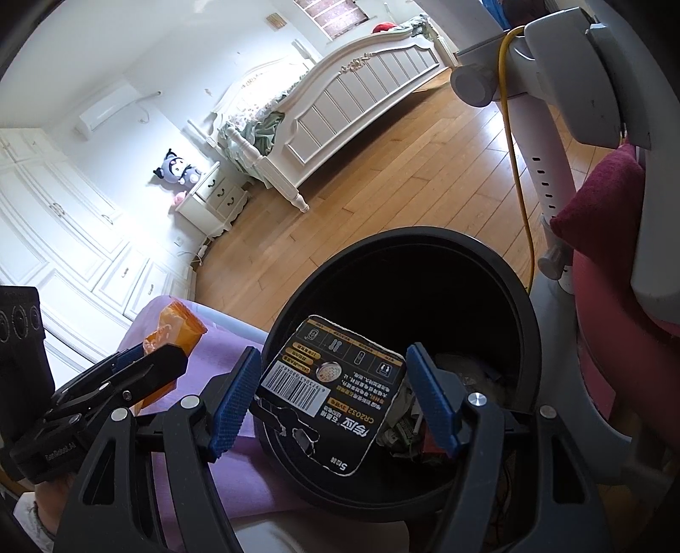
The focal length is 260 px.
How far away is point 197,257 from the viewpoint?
8.469 feet

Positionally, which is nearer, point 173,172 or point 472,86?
point 472,86

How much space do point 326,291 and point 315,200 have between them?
1.390 m

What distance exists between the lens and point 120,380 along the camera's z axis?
92mm

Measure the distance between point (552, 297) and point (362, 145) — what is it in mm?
1676

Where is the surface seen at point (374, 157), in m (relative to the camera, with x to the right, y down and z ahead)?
(0.251, -0.781, 1.465)

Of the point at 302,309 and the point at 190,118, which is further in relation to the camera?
the point at 190,118

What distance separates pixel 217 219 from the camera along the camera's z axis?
246.0cm

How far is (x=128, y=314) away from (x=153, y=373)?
1.497m

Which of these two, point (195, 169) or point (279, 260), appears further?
point (195, 169)

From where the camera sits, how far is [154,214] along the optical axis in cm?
224.4

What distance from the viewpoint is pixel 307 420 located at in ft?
0.332

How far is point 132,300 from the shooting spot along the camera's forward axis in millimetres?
1255

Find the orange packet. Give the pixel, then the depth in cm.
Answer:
[170, 336], 12.5 cm

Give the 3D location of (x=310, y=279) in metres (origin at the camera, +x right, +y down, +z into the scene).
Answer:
(-0.028, -0.007, 0.316)

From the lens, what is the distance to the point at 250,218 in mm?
2264

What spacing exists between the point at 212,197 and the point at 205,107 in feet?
4.633

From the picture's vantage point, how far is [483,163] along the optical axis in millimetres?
865

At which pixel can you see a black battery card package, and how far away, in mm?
(332, 391), 108 mm
